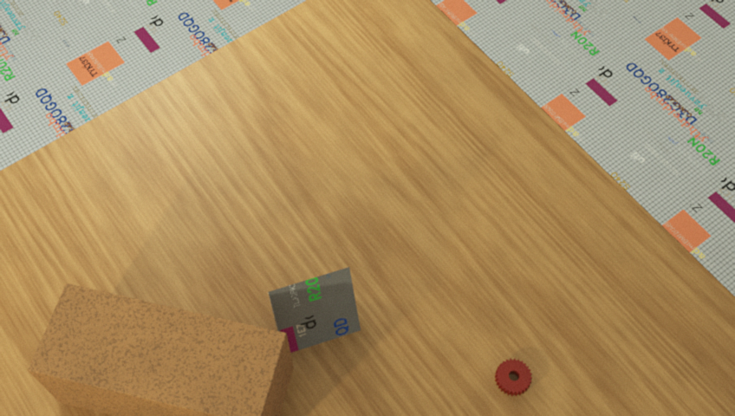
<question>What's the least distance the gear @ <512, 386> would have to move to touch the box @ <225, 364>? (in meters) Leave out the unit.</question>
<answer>0.210</answer>
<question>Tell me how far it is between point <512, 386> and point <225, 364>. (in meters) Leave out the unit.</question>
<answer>0.295</answer>
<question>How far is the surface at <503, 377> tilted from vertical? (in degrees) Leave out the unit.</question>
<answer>89</answer>
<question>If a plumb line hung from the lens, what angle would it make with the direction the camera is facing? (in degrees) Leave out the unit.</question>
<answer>29</answer>
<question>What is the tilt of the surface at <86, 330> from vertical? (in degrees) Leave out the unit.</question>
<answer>90</answer>
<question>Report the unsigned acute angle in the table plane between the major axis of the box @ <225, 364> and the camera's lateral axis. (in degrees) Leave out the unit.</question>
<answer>13</answer>
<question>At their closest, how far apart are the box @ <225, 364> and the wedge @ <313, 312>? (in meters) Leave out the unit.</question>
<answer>0.012</answer>
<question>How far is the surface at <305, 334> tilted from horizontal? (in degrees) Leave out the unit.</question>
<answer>69</answer>
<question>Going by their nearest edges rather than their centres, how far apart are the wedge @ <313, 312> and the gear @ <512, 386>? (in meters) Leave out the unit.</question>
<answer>0.148</answer>
